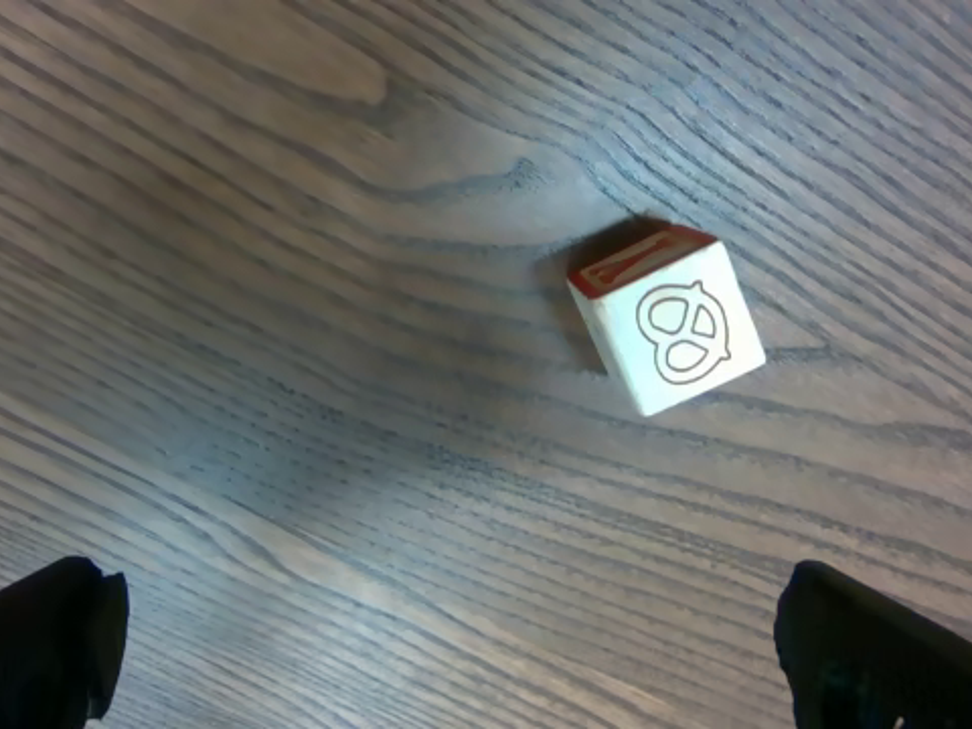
How far is the cube at pixel (x=661, y=300) displaced sideways from the gripper fingers?
Answer: right 5.0 cm
Determine if the end effector, advanced 2.6 cm along its pointing direction, would still be short of the cube at pixel (x=661, y=300). True or false?
Answer: true
For the gripper to line up with the cube at pixel (x=661, y=300), what vertical move in the gripper's own frame is needed?
Answer: up 2.3 cm
